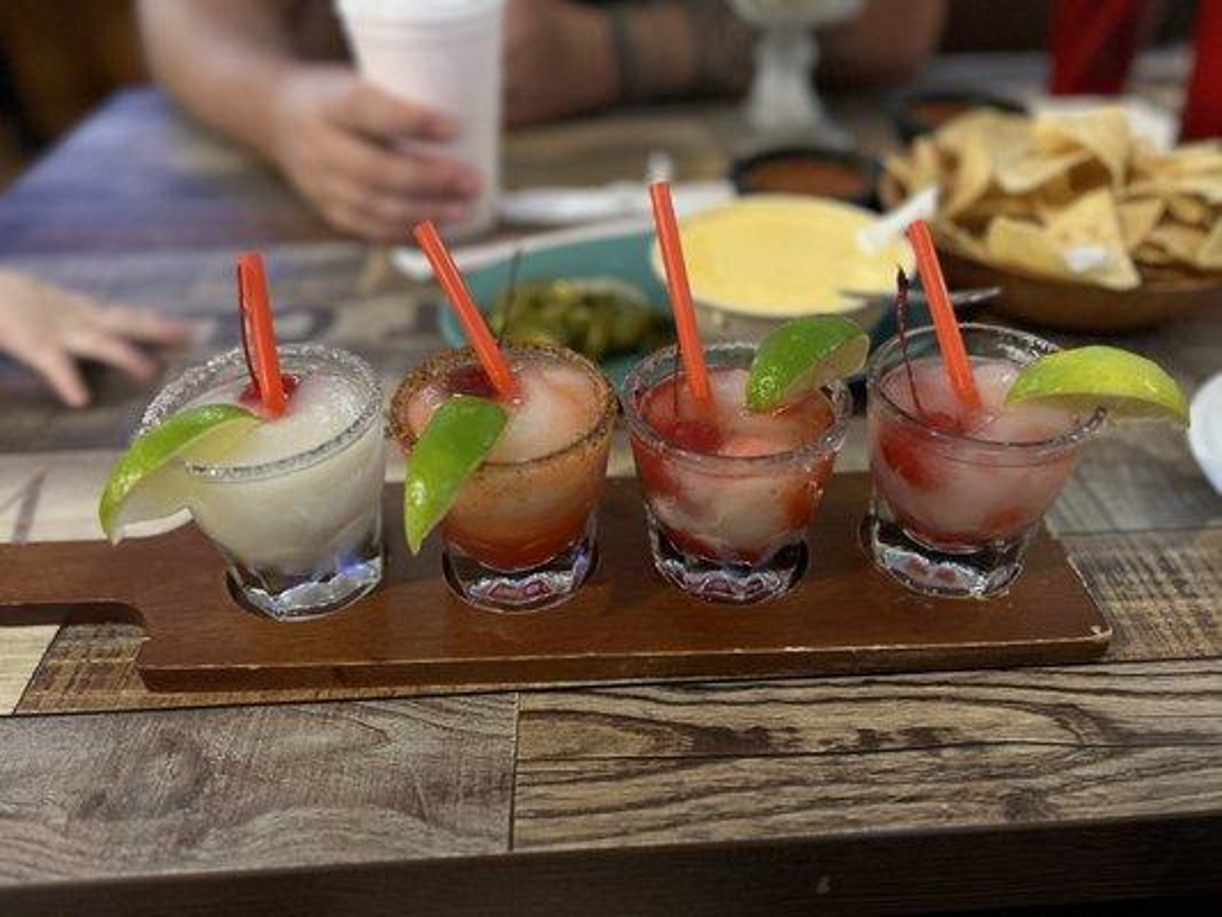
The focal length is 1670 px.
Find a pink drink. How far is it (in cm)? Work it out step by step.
Position in the image: (961, 464)
Edge pixels: (950, 594), (975, 326)
Apparent size = √((975 - 950)² + (594 - 326)²) = 269 px
Actual size ≈ 9.4 cm
Depth = focal length × actual size / apparent size = 1670 × 9.4 / 269 = 58.4 cm
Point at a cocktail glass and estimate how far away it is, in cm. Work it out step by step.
Position in the image: (292, 482)
Edge pixels: (280, 347), (312, 615)
Apparent size = √((312 - 280)² + (615 - 347)²) = 270 px
Actual size ≈ 9.3 cm
Depth = focal length × actual size / apparent size = 1670 × 9.3 / 270 = 57.5 cm
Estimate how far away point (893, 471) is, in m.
0.588
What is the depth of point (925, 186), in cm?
76.9
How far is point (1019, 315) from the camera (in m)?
0.731
